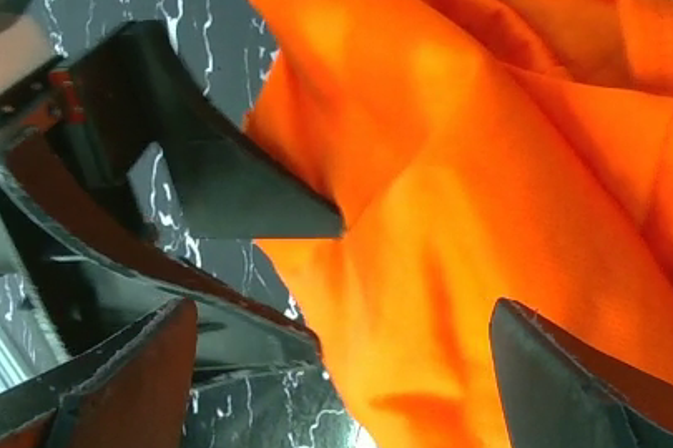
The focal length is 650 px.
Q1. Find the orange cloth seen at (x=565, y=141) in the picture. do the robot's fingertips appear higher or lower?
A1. Lower

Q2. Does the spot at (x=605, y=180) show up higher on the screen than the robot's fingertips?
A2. Yes

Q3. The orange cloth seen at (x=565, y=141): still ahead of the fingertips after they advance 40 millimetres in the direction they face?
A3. Yes

